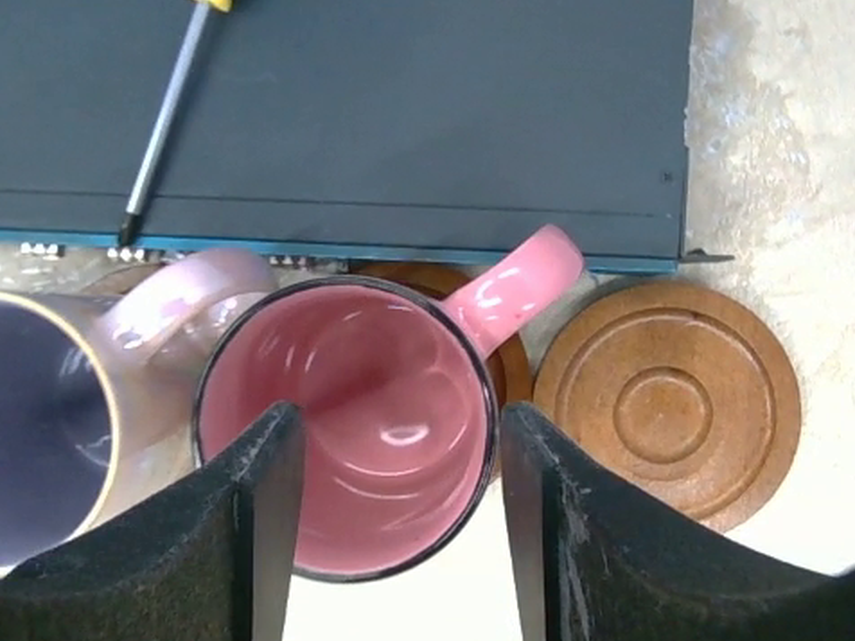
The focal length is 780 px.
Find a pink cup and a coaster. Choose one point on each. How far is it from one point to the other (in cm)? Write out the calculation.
Pink cup: at (419, 395), depth ≈ 32.5 cm
Coaster: at (667, 377), depth ≈ 32.6 cm
Difference in the image plane ≈ 10.4 cm
Depth difference = 32.6 - 32.5 = 0.1 cm
Total distance = √(difference in the image plane² + depth difference²) = √(10.4² + 0.1²) = 10.4 cm
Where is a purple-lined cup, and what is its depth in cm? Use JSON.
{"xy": [27, 386], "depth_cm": 30.1}
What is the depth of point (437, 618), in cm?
34.6
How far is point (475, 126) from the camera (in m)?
0.295
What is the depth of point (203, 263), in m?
0.249
